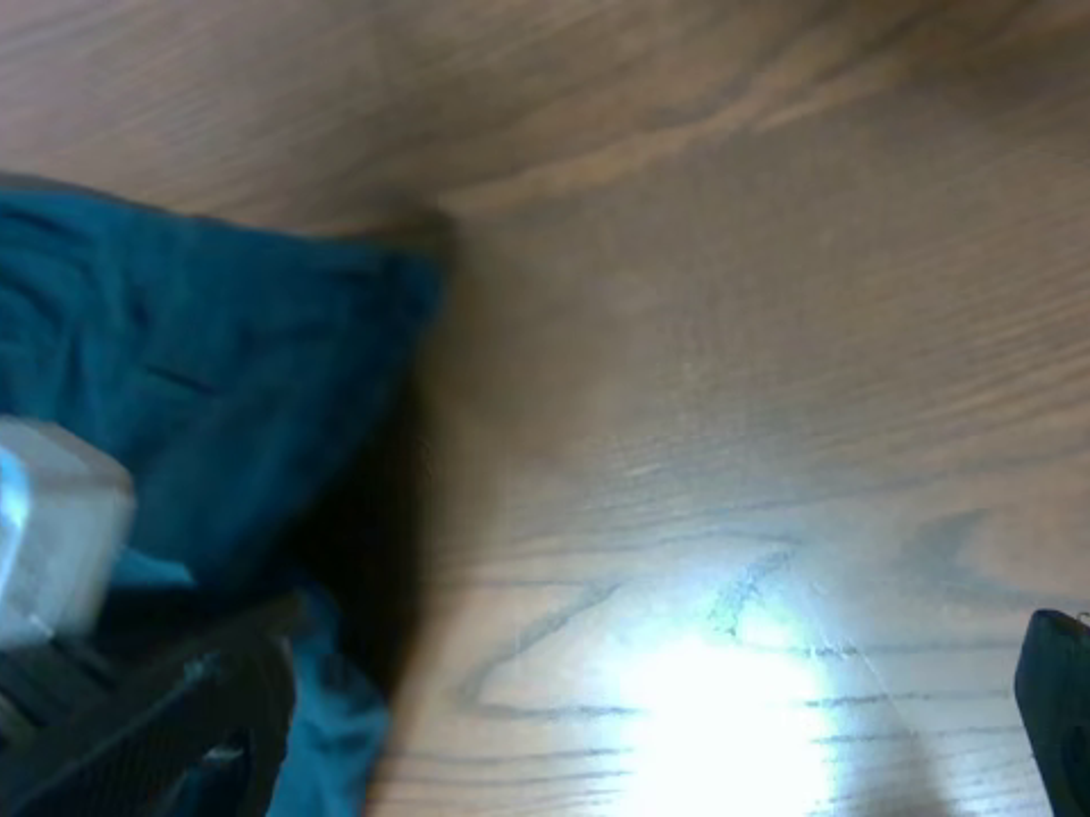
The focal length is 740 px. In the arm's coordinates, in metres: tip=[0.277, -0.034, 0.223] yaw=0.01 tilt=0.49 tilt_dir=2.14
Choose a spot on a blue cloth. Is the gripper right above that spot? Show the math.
Blue cloth: at (194, 337)
Spot straight below the gripper: (800, 476)
Offset right in the image ≈ -0.323 m
Offset up in the image ≈ 0.066 m
Image right, in the arm's axes = (cos(yaw), sin(yaw)) = (cos(0.01), sin(0.01)) = (1.000, 0.010)
Image up, in the arm's axes = (-sin(yaw), cos(yaw)) = (-0.010, 1.000)
Move = offset right × image right + offset up × image up = -0.323 × (1.000, 0.010) + 0.066 × (-0.010, 1.000) = (-0.324, 0.063) m
New position = tip + move = (0.277, -0.034) + (-0.324, 0.063) = (-0.047, 0.029) m
Distance to move = √((-0.324)² + 0.063²) = 0.330 m
Lined up (within 0.02 m)? 0.330 ≥ 0.02, so no
